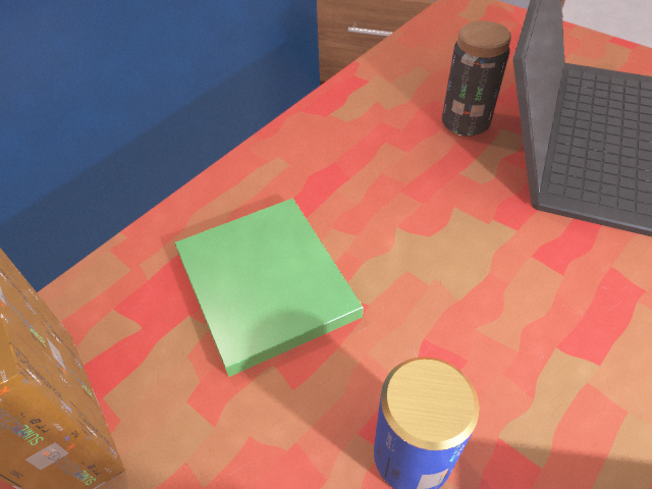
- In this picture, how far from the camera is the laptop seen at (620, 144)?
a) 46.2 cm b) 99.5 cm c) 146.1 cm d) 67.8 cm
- d) 67.8 cm
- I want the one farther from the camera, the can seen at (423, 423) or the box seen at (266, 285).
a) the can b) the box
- b) the box
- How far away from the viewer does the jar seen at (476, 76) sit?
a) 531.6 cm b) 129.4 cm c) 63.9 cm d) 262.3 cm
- c) 63.9 cm
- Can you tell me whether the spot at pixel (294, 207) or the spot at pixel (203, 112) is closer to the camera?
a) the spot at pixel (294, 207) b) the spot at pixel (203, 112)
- a) the spot at pixel (294, 207)
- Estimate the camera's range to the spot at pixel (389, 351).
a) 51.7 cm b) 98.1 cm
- a) 51.7 cm
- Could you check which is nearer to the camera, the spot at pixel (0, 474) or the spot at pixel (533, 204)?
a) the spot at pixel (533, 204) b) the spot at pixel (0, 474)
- b) the spot at pixel (0, 474)
